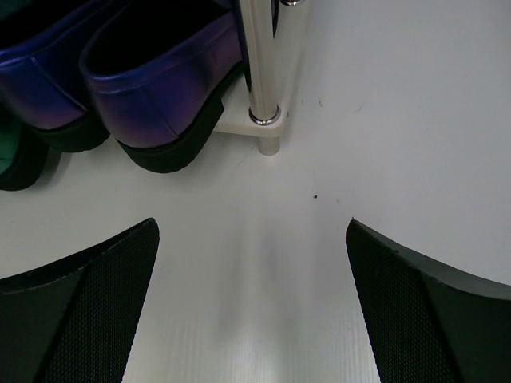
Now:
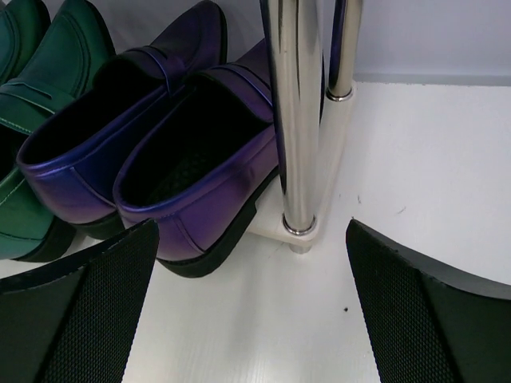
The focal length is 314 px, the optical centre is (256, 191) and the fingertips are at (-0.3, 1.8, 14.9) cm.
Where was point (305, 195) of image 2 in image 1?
[268, 83]
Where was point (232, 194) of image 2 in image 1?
[198, 77]
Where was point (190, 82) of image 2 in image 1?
out of view
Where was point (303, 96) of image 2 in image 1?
out of view
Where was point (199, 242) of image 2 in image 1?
[171, 123]
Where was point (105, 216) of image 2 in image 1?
[76, 120]
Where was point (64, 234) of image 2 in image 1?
[34, 157]
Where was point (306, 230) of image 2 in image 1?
[272, 118]
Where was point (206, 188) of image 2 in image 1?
[171, 63]
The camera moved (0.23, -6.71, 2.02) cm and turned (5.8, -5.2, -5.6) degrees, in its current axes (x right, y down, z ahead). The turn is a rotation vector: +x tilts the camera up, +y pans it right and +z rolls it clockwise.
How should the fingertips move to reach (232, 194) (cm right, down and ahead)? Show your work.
Match in image 1: (198, 77)
Lens distortion: small
Without the rotation = (198, 77) rotated by (-5.8, 5.2, 5.6) degrees = (238, 109)
Shift in y = 109 - 194 = -85 px
Pixels from centre = 109 - 191 = -82 px
Depth = (focal length * move down - pixels from centre * move ahead) / shift = (314 * (-6.71) - (-82) * 2.02) / (-85) = (-2106.94 - (-165.64)) / (-85) = -1941.3 / (-85) = 22.8 cm
Right of the camera = (x - centre x) * depth / focal length = (232 - 256) * 22.8 / 314 = -1.7 cm
Down from the camera = (y - centre y) * depth / focal length = (194 - 191) * 22.8 / 314 = 0.2 cm
From the fingertips = (right, down, depth) - fingertips = (-1.7, 0.2, 22.8) - (-0.3, 1.8, 14.9) = (-1.4, -1.6, 7.9) cm
Between the fingers? no
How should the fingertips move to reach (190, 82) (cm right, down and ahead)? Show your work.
Match in image 1: out of view, so can't triangulate
Depth by eye ~ 25.4 cm
Right of the camera = (x - centre x) * depth / focal length = (190 - 256) * 25.4 / 314 = -5.3 cm
Down from the camera = (y - centre y) * depth / focal length = (82 - 191) * 25.4 / 314 = -8.8 cm
From the fingertips = (right, down, depth) - fingertips = (-5.3, -8.8, 25.4) - (-0.3, 1.8, 14.9) = (-5.0, -10.6, 10.5) cm
Between the fingers? no
